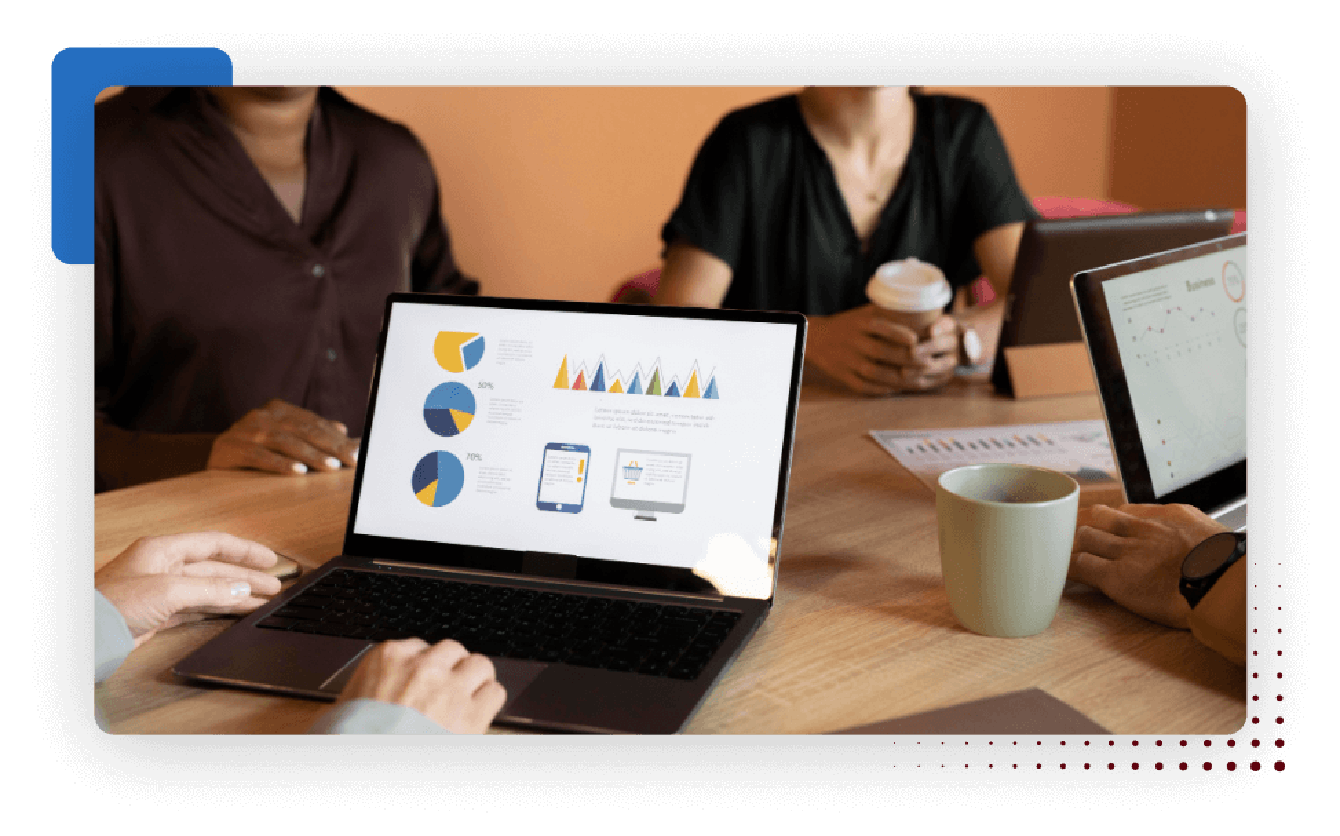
What's the distance from my viewpoint to the printed chart paper at (1006, 445)?
Options: 530 centimetres | 258 centimetres | 126 centimetres
Answer: 126 centimetres
Which is closer: point (1194, 668), point (438, 345)?
Options: point (1194, 668) | point (438, 345)
Answer: point (1194, 668)
I'd like to know which is nearer the camera: the laptop keyboard at (513, 623) or point (289, 431).
Options: the laptop keyboard at (513, 623) | point (289, 431)
Answer: the laptop keyboard at (513, 623)
please estimate depth for the laptop at (554, 508)
Options: 48 centimetres | 95 centimetres | 189 centimetres | 24 centimetres
Answer: 95 centimetres
Now find how far the printed chart paper at (1006, 445) is from the laptop keyboard at (513, 623).
Options: 58 centimetres | 37 centimetres
Answer: 58 centimetres
What distance separates point (474, 445) from the camera?
Options: 98 centimetres | 205 centimetres
Answer: 98 centimetres
